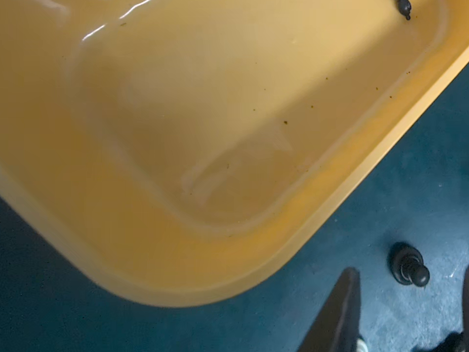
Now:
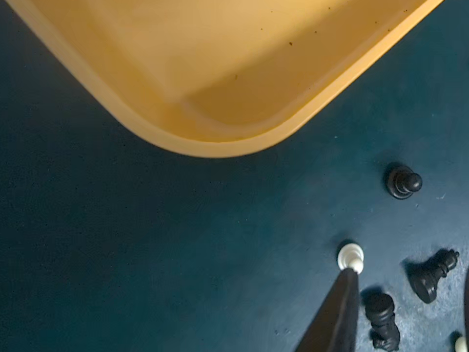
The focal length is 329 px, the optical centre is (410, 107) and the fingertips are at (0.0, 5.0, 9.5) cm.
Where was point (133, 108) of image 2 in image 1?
[108, 262]
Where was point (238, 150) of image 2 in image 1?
[235, 290]
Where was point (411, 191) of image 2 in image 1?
[419, 283]
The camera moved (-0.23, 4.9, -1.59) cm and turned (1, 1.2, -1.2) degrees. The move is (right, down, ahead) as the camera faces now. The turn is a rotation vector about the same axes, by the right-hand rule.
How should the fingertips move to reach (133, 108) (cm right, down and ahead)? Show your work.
In image 1: (108, 262)
Lens distortion: small
Without the rotation = (108, 262) rotated by (-1, -1.2, 1.2) degrees = (89, 266)
Disparity in y = 266 - 108 = 158 px
Pixels from centre = 266 - 107 = 159 px
Depth = (focal length × move down - pixels from centre × move ahead) / disparity = (329 × 4.9 - 159 × (-1.59)) / 158 = (1612.1 - (-252.81)) / 158 = 1864.91 / 158 = 11.8 cm
Right of the camera = (x - centre x) × depth / focal length = (133 - 410) × 11.8 / 329 = -9.9 cm
Down from the camera = (y - centre y) × depth / focal length = (108 - 107) × 11.8 / 329 = 0.0 cm
From the fingertips = (right, down, depth) - fingertips = (-9.9, 0.0, 11.8) - (0.0, 5.0, 9.5) = (-9.9, -5.0, 2.3) cm
Is that point where the fingertips would close? no
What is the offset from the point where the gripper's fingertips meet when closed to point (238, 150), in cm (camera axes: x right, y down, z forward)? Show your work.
In image 1: (235, 290)
Lens distortion: small
Without the rotation = (235, 290) rotated by (-1, -1.2, 1.2) degrees = (220, 296)
Disparity in y = 296 - 150 = 146 px
Pixels from centre = 296 - 107 = 189 px
Depth = (focal length × move down - pixels from centre × move ahead) / disparity = (329 × 4.9 - 189 × (-1.59)) / 146 = (1612.1 - (-300.51)) / 146 = 1912.61 / 146 = 13.1 cm
Right of the camera = (x - centre x) × depth / focal length = (238 - 410) × 13.1 / 329 = -6.8 cm
Down from the camera = (y - centre y) × depth / focal length = (150 - 107) × 13.1 / 329 = 1.7 cm
From the fingertips = (right, down, depth) - fingertips = (-6.8, 1.7, 13.1) - (0.0, 5.0, 9.5) = (-6.8, -3.3, 3.6) cm
Is that point where the fingertips would close? no
